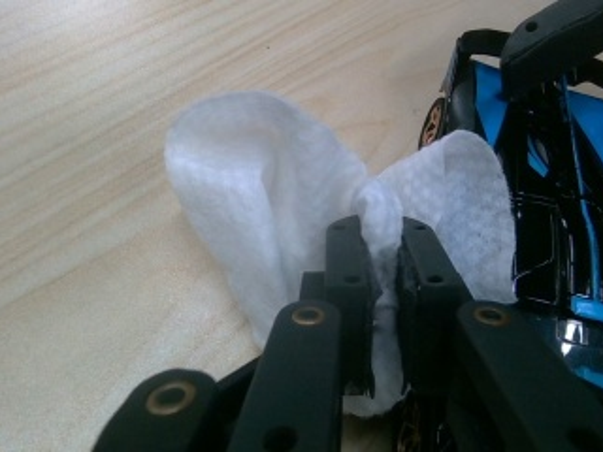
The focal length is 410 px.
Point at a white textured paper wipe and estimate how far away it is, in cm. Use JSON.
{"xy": [268, 179], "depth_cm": 9.4}
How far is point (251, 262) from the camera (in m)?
0.092
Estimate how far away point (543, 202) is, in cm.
10.2
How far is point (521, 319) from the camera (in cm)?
6.3
